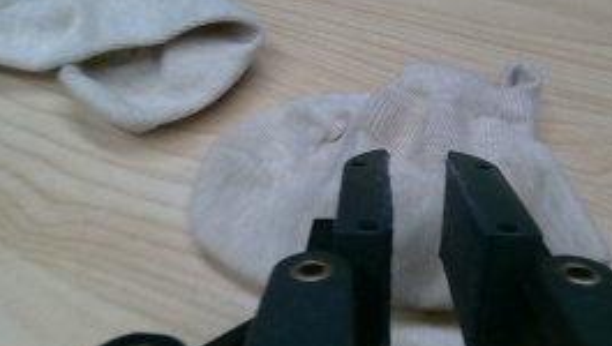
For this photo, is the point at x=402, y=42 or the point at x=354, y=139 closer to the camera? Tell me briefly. The point at x=354, y=139.
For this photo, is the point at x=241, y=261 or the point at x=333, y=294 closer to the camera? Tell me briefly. The point at x=333, y=294.
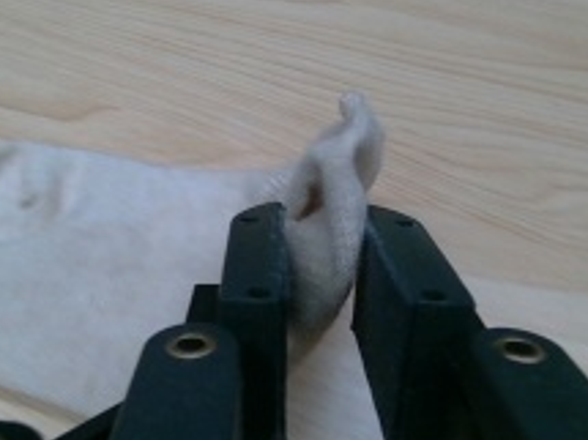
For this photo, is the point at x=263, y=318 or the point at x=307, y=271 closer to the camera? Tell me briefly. The point at x=263, y=318.
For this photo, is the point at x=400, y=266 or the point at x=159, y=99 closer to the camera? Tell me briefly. The point at x=400, y=266.
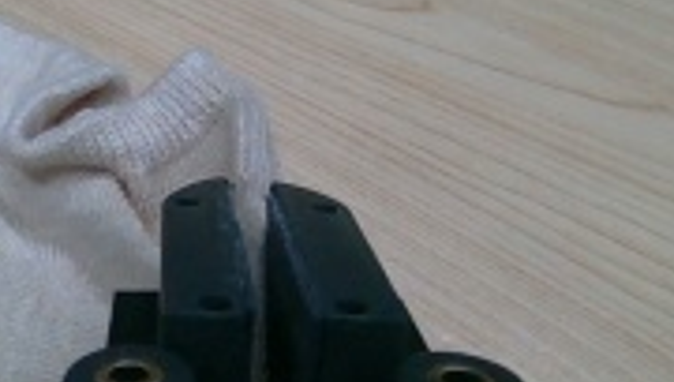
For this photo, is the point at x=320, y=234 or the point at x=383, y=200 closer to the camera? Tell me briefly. The point at x=320, y=234.
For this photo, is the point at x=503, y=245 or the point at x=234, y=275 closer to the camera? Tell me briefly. The point at x=234, y=275.
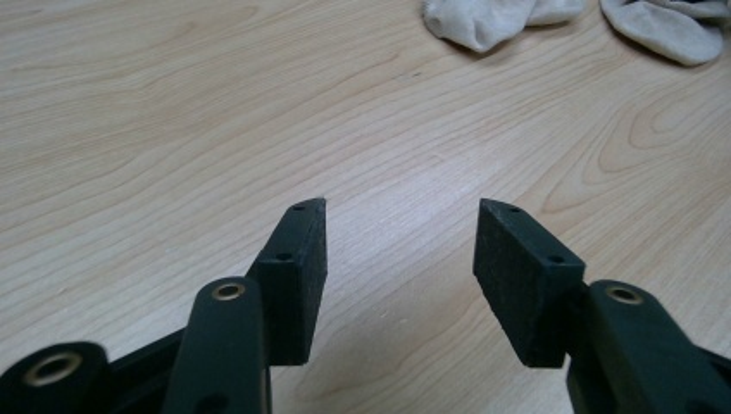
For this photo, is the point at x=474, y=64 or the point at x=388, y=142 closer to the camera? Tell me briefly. The point at x=388, y=142.
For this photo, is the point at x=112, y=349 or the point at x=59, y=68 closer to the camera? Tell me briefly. The point at x=112, y=349.
